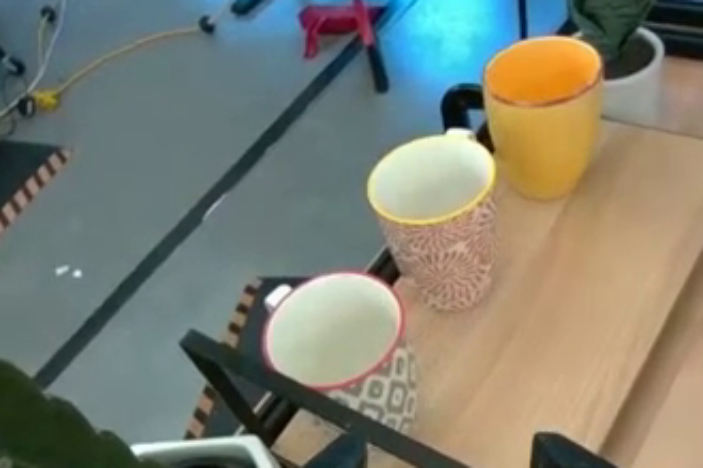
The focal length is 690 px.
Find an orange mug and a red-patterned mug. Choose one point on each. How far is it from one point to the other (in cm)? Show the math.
Orange mug: pixel (543, 75), depth ≈ 52.9 cm
Red-patterned mug: pixel (430, 182), depth ≈ 48.6 cm
Difference in the image plane ≈ 12.9 cm
Depth difference = 52.9 - 48.6 = 4.3 cm
Straight-line distance = √(difference in the image plane² + depth difference²) = √(12.9² + 4.3²) = 13.6 cm
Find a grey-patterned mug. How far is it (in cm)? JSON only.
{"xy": [336, 342], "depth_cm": 42.2}
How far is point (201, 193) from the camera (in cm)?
228.6
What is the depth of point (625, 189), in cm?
57.5
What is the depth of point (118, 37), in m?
3.10
